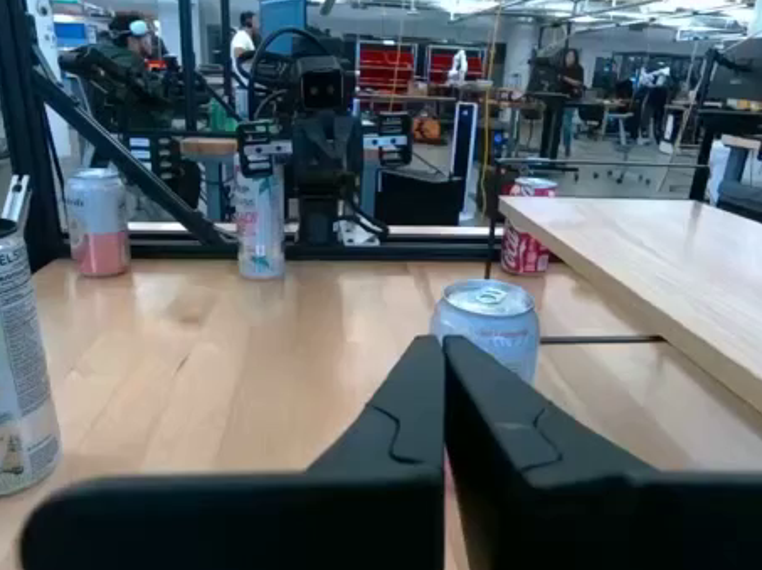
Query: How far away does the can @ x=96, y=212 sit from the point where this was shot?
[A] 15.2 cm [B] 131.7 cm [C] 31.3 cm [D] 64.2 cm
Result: [D] 64.2 cm
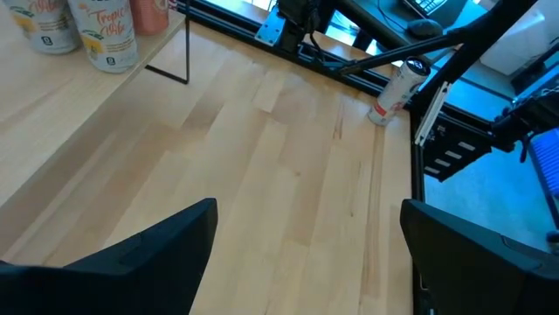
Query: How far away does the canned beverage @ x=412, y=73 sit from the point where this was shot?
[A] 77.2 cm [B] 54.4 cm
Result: [B] 54.4 cm
